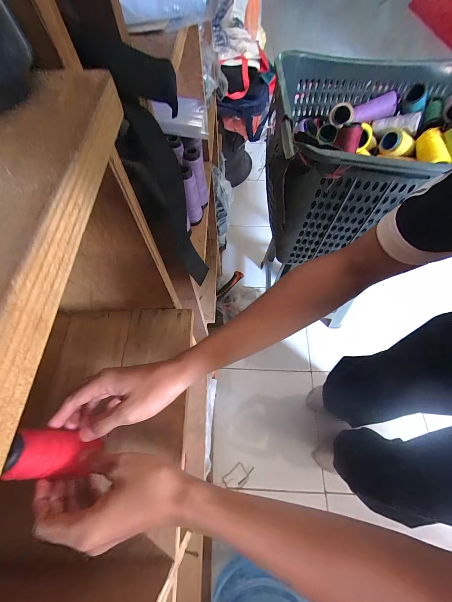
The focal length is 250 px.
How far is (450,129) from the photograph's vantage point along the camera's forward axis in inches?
22.39

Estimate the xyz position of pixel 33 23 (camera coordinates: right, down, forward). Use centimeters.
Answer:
(-9.9, -14.3, 12.8)

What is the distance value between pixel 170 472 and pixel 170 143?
0.53 metres

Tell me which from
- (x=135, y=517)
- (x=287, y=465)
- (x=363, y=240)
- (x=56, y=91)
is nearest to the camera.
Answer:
(x=56, y=91)

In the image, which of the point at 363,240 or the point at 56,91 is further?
the point at 363,240

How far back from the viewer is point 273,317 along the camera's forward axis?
311 millimetres

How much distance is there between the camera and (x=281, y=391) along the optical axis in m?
1.34

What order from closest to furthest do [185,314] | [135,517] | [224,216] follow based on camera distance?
[135,517] < [185,314] < [224,216]

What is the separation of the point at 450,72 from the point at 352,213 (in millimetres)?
466

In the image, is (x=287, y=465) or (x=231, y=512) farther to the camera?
(x=287, y=465)

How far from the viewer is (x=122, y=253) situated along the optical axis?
0.30 m

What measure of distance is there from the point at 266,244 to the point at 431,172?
2.981 feet

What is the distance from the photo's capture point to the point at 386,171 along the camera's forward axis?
1.433ft

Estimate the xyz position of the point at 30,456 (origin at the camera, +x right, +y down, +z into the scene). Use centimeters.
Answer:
(-17.2, 13.7, 21.8)

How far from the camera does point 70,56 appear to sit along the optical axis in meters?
0.15

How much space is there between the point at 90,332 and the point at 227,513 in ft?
1.03

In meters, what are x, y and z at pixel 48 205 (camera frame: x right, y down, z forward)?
(-0.068, -0.036, 0.095)

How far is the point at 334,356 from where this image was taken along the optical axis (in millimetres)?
1007

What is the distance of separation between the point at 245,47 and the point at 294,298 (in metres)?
1.28

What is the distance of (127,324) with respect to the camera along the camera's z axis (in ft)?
1.36

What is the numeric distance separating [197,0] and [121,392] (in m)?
0.43

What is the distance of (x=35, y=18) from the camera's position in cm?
12.7

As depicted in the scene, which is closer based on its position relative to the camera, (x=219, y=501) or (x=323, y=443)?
(x=219, y=501)
